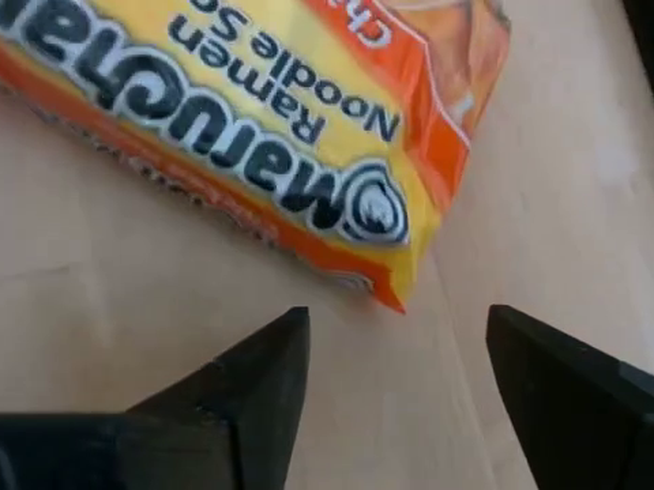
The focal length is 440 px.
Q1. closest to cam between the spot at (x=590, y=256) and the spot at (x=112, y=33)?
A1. spot at (x=112, y=33)

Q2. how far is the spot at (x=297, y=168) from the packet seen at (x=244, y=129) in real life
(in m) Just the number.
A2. 0.013

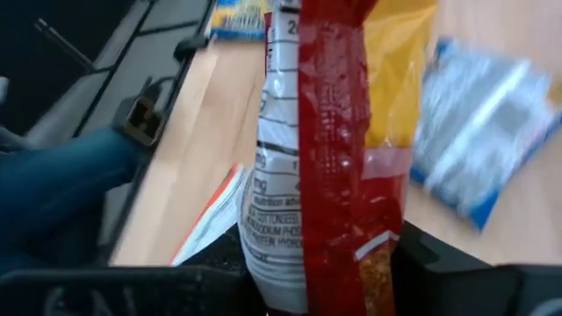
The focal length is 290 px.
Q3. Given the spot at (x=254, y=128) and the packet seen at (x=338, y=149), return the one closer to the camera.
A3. packet seen at (x=338, y=149)

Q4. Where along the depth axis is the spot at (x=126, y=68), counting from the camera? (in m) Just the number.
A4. 2.064

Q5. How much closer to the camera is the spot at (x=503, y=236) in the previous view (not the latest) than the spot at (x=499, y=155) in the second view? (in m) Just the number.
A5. 0.030

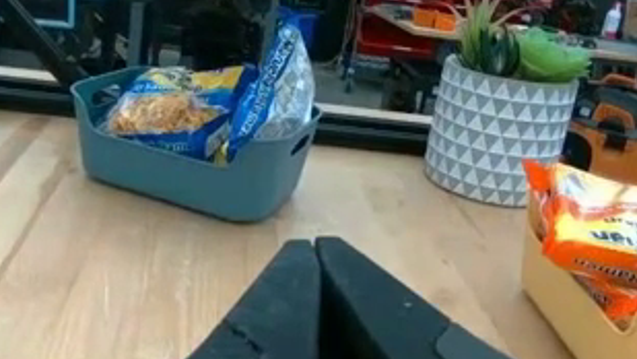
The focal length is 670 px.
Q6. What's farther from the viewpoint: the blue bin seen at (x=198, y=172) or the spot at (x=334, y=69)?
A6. spot at (x=334, y=69)

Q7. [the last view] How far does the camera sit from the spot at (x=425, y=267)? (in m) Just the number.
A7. 0.525

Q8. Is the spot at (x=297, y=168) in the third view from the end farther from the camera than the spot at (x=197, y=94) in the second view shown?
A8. No.

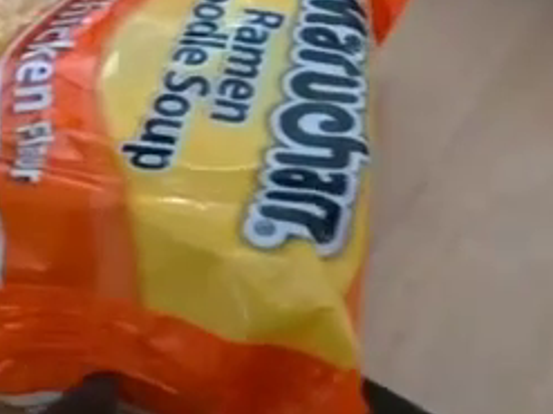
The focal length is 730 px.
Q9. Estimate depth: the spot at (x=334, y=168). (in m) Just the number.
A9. 0.110

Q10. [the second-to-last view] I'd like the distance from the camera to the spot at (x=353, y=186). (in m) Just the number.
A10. 0.659

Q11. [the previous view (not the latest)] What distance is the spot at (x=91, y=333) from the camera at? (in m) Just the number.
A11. 0.372

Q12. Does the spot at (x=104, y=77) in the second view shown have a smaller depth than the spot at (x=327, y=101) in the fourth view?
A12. No.

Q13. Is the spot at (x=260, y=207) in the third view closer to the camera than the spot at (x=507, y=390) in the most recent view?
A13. No.

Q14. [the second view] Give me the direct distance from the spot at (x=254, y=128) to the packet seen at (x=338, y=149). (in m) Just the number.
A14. 0.259

